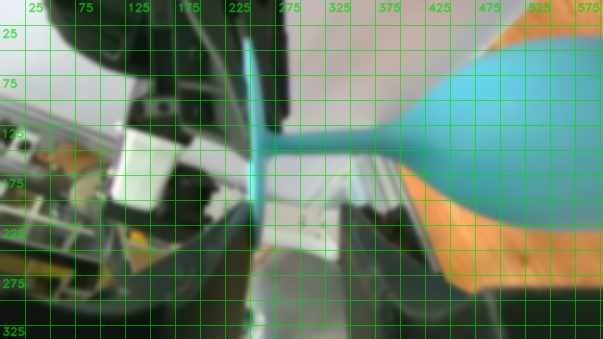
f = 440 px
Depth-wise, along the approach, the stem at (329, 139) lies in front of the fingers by 27 mm.
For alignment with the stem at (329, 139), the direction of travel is right.
